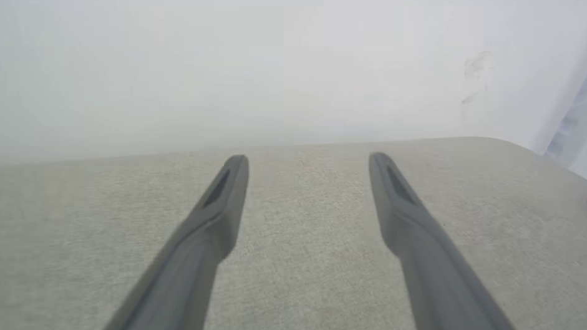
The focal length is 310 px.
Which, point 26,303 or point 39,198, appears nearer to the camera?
point 26,303

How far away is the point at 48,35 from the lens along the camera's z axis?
1.361 ft

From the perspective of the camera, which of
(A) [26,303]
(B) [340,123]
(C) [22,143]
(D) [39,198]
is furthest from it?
(B) [340,123]

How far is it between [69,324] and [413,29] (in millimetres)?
650

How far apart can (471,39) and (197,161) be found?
64.3 centimetres

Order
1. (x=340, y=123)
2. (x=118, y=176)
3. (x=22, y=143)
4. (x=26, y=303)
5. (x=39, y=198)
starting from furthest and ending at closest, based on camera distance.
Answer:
(x=340, y=123)
(x=22, y=143)
(x=118, y=176)
(x=39, y=198)
(x=26, y=303)

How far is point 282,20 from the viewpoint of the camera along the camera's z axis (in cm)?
49.5

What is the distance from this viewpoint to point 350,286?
0.762 feet

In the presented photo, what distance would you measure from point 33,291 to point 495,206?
0.425 meters

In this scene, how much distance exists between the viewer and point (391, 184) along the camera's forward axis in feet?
0.281

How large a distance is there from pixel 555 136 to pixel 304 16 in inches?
40.75

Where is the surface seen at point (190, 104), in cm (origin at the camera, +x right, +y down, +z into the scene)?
(-17.1, -10.3, 52.2)

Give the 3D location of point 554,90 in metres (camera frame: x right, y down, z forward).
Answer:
(0.794, -0.225, 0.830)

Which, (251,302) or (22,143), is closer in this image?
(251,302)

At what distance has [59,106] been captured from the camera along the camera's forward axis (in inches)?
18.37

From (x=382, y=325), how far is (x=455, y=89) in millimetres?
659

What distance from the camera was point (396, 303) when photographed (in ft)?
0.735

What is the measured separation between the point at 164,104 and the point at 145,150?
0.290 feet

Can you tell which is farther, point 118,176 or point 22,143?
point 22,143

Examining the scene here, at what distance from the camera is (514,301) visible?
23.3cm

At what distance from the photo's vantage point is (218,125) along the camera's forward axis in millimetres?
557

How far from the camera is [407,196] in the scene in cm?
8.1

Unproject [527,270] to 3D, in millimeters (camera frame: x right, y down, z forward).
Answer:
(212, 97, 262)
